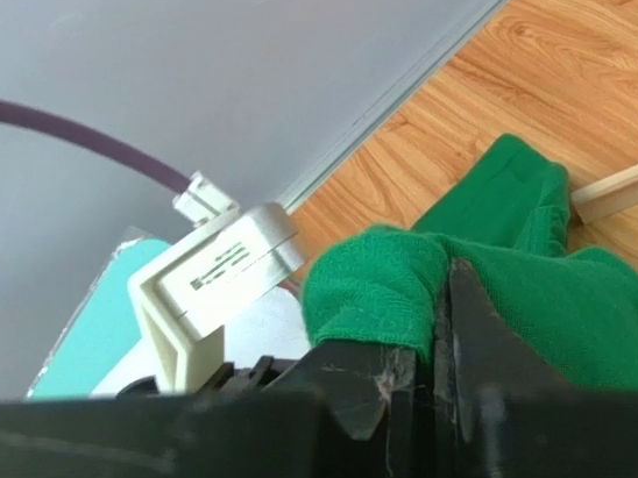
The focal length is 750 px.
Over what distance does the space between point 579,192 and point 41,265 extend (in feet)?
1.426

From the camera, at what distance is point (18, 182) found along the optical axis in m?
0.605

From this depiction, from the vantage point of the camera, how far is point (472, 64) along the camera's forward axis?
61.0cm

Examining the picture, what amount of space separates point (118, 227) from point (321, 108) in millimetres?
203

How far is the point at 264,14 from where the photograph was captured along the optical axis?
2.021ft

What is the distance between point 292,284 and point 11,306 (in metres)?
0.247

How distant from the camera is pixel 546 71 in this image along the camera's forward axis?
0.561m

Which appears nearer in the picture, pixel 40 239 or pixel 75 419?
pixel 75 419

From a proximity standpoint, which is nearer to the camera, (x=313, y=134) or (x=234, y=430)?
(x=234, y=430)

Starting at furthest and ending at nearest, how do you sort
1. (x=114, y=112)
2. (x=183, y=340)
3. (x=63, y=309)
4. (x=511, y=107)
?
1. (x=63, y=309)
2. (x=114, y=112)
3. (x=511, y=107)
4. (x=183, y=340)

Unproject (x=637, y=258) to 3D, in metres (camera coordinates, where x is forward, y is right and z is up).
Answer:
(0.446, 0.199, -0.013)

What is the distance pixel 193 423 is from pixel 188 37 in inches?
23.48

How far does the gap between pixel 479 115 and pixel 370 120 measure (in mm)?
130

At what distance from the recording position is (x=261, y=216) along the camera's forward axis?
24.2 cm

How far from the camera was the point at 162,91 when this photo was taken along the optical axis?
2.017 feet

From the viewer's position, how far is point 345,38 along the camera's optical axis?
0.662 meters

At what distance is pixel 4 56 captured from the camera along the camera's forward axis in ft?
1.804

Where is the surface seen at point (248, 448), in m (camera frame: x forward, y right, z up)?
(0.034, -0.003, -0.009)

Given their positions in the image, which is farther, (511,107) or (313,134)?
(313,134)

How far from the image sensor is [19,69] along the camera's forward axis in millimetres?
559

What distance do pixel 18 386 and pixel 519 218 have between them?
47.0 centimetres

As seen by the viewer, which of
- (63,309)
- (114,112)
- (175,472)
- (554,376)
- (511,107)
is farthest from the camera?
(63,309)

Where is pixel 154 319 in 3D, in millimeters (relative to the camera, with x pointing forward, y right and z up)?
(245, -49, -24)
